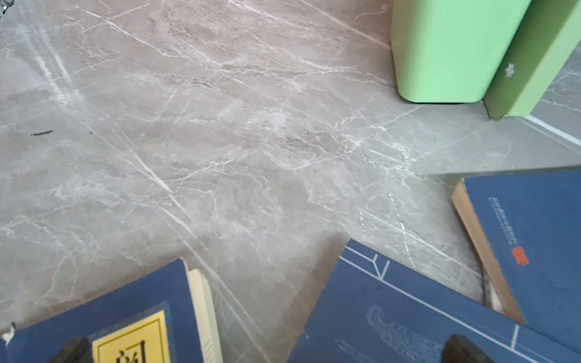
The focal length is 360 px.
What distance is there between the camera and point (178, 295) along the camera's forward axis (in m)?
0.15

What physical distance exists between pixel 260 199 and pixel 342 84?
109 mm

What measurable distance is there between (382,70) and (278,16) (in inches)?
4.23

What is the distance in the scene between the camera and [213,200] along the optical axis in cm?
20.2

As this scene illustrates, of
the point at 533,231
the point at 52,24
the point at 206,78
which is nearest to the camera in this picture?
the point at 533,231

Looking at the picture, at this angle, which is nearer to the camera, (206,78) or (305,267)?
(305,267)

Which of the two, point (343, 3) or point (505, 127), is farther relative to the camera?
point (343, 3)

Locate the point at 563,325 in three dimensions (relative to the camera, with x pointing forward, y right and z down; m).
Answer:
(0.155, 0.108, 0.053)

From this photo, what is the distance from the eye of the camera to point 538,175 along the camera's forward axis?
19.3cm

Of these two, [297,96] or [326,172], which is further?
[297,96]

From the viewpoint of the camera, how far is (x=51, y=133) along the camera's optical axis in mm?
229

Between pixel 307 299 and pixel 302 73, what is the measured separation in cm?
15.8

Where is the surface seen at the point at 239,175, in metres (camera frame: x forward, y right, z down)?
(0.212, -0.031, -0.004)

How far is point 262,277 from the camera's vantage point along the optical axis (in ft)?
0.58

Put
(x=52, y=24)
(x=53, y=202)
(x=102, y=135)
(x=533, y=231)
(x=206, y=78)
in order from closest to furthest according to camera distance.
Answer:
(x=533, y=231) < (x=53, y=202) < (x=102, y=135) < (x=206, y=78) < (x=52, y=24)

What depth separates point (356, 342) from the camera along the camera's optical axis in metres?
0.14

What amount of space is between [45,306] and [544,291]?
222 millimetres

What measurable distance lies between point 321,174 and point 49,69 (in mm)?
229

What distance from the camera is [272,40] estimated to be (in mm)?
290

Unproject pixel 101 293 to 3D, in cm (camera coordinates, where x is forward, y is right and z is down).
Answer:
(17.2, -9.1, 4.9)

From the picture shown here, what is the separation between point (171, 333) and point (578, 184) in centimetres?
20.4

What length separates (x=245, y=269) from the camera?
0.588ft

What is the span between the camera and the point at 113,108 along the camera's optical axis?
0.24 metres
